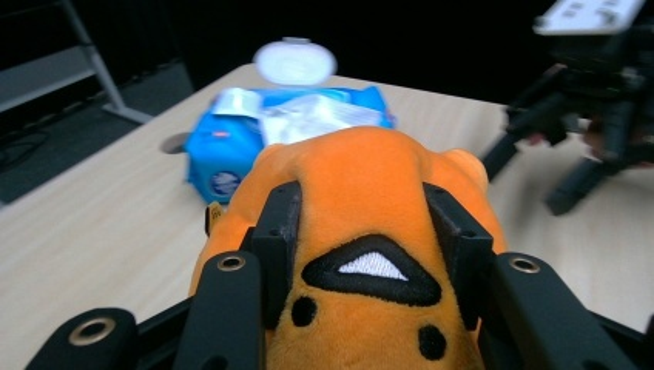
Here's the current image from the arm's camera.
- What is the true 3D distance from the surface at (232, 188) to the surface at (90, 62)?
- About 1.921 meters.
- How far off is the surface at (443, 125) from whoever took this picture?
- About 0.417 meters.
- Check which of the surface at (315, 171) and the surface at (591, 232) is farther from the camera.
- The surface at (591, 232).
- Estimate the true distance between the surface at (315, 171) and the surface at (443, 125).
- About 0.363 meters.
- Need depth of the surface at (647, 137) from the camera.
- About 0.222 meters.
